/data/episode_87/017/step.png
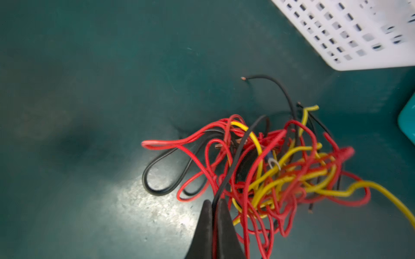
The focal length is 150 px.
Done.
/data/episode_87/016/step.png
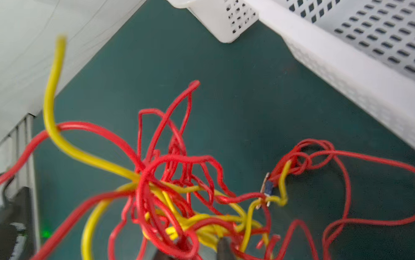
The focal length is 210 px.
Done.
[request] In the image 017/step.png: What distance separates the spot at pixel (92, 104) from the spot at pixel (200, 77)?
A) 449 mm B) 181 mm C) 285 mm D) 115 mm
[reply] D) 115 mm
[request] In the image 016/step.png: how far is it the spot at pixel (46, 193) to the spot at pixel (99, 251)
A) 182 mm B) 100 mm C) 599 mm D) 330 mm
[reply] A) 182 mm
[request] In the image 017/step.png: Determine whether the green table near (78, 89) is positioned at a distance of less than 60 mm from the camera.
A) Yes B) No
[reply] B) No
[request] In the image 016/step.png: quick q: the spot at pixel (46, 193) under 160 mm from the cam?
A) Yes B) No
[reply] B) No
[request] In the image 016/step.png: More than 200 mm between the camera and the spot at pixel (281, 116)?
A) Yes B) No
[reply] A) Yes
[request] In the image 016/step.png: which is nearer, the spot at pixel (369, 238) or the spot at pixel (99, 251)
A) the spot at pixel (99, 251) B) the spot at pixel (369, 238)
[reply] B) the spot at pixel (369, 238)
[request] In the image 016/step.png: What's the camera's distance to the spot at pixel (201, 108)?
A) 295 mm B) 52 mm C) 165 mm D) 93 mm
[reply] A) 295 mm
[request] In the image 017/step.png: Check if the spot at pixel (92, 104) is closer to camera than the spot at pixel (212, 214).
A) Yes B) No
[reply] B) No
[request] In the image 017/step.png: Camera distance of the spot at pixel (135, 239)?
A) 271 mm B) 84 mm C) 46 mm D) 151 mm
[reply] D) 151 mm
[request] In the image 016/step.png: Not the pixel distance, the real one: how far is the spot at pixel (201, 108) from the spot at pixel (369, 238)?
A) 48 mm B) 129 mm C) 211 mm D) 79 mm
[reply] C) 211 mm
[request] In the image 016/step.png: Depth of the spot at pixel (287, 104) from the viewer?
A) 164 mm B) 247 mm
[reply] B) 247 mm
